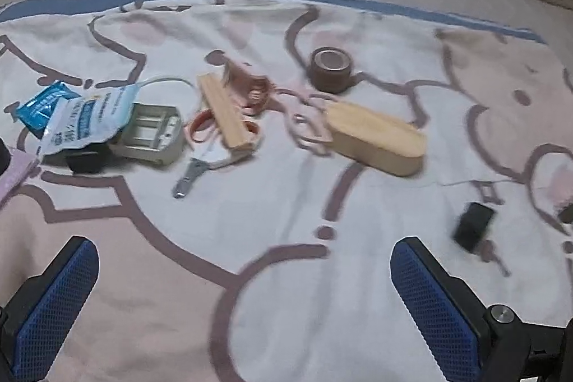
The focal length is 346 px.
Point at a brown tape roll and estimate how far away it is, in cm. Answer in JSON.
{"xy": [332, 69], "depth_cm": 30.3}
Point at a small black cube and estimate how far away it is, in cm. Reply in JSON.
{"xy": [474, 225], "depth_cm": 19.2}
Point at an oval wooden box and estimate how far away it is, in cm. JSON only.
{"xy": [375, 136], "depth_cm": 25.1}
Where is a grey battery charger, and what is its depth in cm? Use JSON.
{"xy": [151, 139], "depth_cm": 26.5}
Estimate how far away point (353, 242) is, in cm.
21.3
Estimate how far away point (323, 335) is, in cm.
17.2
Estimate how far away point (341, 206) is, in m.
0.23
